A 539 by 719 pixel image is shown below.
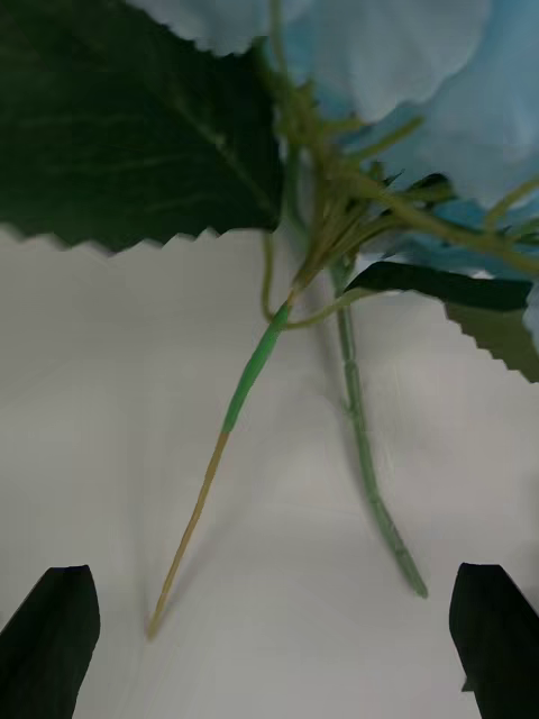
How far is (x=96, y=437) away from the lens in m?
0.181

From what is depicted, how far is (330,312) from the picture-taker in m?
0.174

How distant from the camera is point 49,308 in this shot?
0.167 metres

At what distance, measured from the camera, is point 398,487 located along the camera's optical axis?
0.660ft

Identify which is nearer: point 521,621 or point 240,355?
point 521,621

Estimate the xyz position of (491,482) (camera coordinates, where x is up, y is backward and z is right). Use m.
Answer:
(-0.057, -0.206, 0.107)

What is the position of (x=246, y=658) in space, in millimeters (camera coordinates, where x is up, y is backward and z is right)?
(-147, -216, -9)

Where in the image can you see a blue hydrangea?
[450,102]

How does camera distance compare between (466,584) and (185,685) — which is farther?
(185,685)

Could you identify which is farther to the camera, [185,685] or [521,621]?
[185,685]

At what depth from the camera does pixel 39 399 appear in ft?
0.574

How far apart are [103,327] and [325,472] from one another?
11.1 cm

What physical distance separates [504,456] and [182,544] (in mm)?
153

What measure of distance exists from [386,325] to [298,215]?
0.057m

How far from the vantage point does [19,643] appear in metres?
0.072

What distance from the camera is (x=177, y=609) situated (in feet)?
0.673

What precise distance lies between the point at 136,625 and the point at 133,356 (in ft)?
0.425

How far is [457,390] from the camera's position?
192mm
